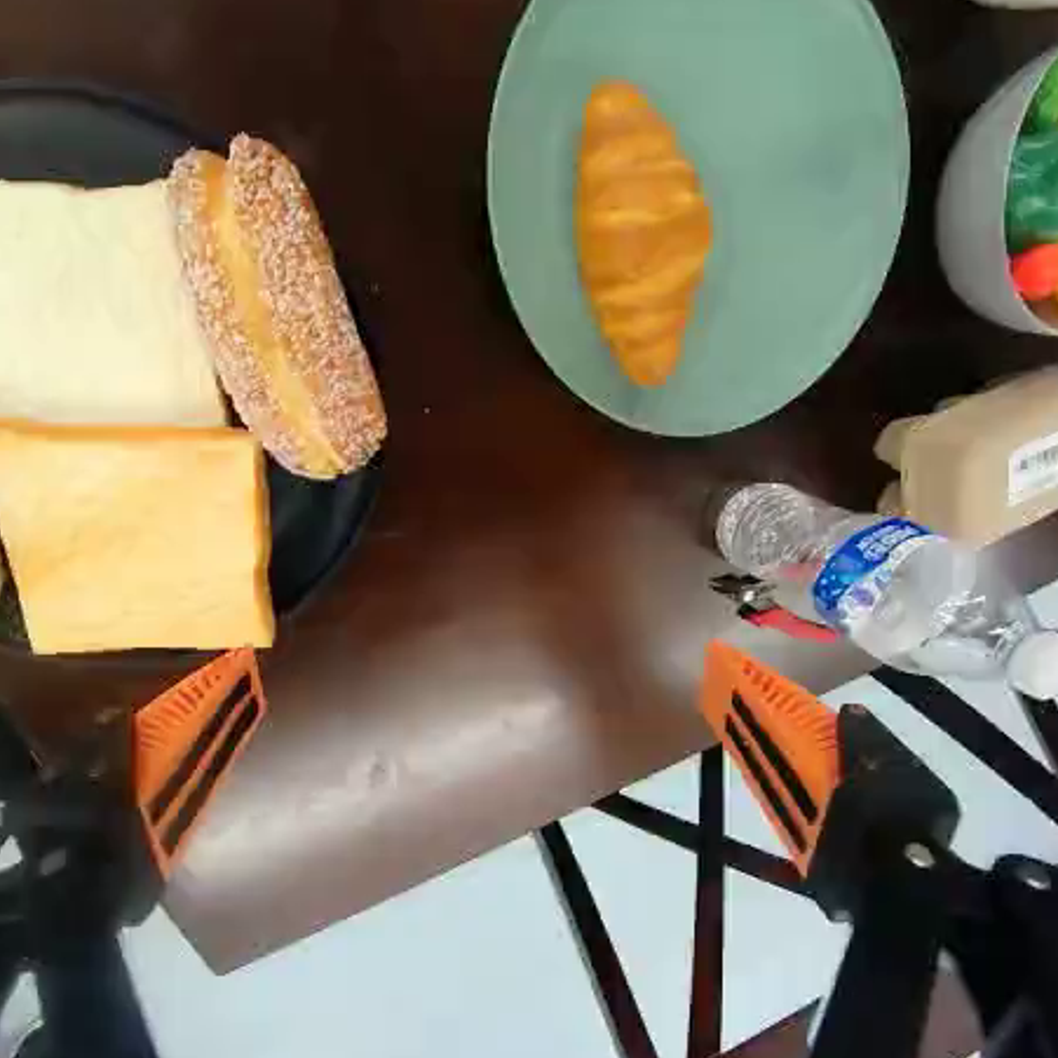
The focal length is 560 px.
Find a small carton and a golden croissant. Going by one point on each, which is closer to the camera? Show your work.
Small carton: pixel (1000, 456), depth ≈ 33.8 cm
Golden croissant: pixel (646, 231), depth ≈ 26.6 cm
Depths: 26.6 < 33.8
Closer to the camera: golden croissant
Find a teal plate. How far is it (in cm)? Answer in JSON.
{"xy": [812, 315], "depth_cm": 33.8}
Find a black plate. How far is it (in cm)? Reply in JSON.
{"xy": [336, 529], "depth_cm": 30.1}
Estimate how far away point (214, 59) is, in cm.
24.0
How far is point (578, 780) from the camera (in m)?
0.41
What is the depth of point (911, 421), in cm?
37.4
